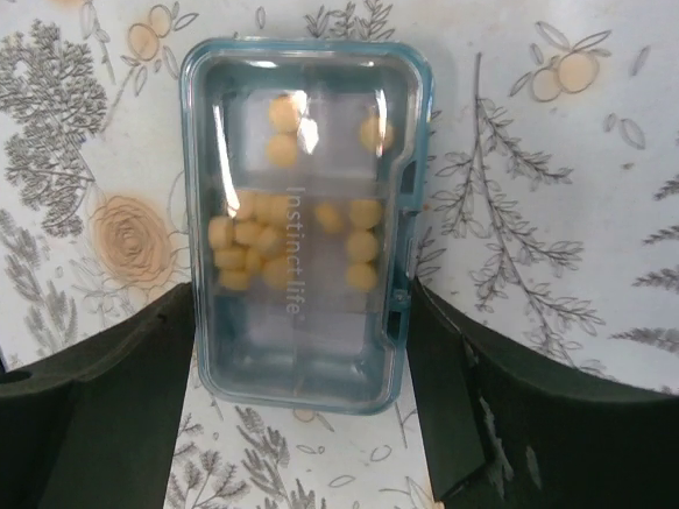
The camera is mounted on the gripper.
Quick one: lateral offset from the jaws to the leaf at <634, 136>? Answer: Right 8.8cm
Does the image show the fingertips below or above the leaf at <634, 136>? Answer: Below
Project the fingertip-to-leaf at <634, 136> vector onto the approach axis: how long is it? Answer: 1.5cm
